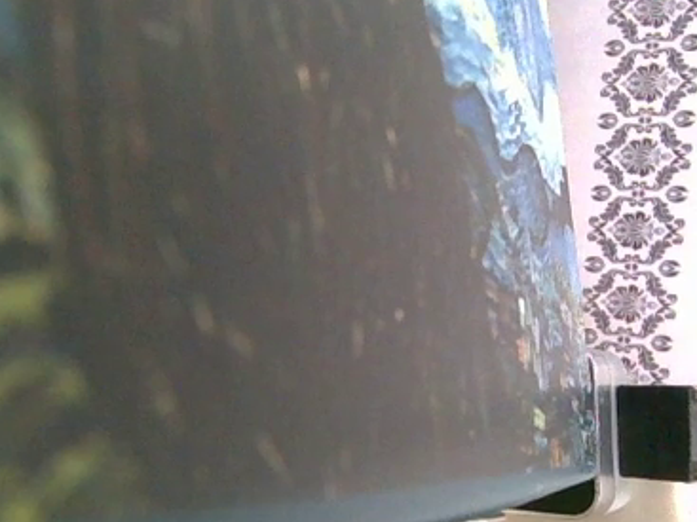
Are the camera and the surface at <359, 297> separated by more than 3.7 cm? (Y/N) Y
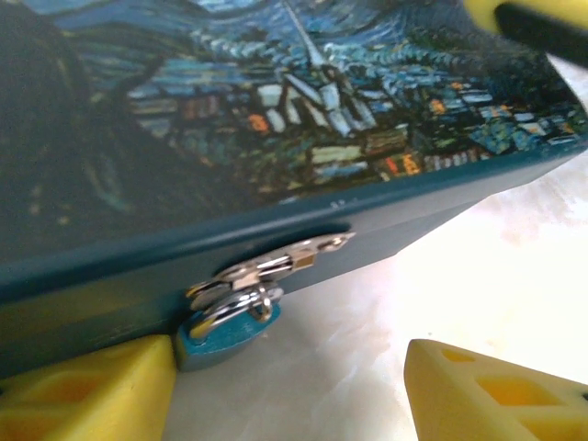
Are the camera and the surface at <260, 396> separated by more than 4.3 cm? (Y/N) Y
